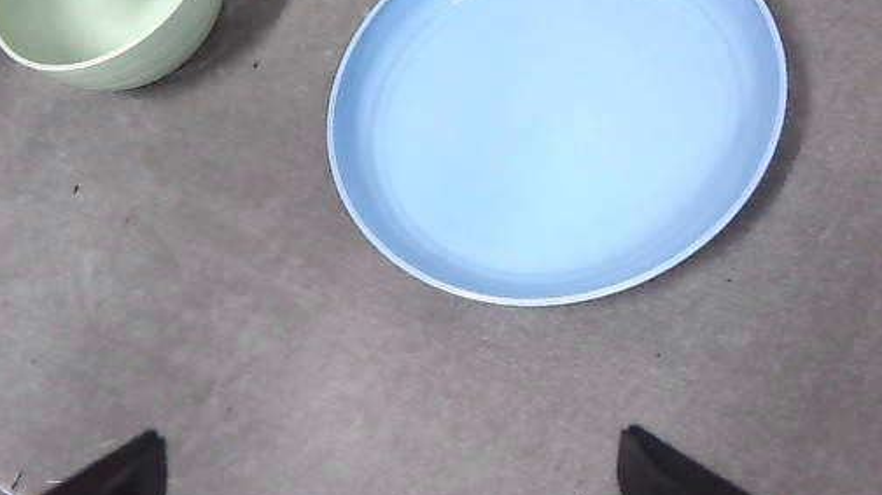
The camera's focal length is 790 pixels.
On which side, left or right, of the fingers is the blue plate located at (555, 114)? Right.
Is the separation between the green bowl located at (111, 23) and the tool tip below 30 centimeters? Return a boolean. False
Along the approach axis, how far is the blue plate ahead of the jaws? ~27 centimeters.
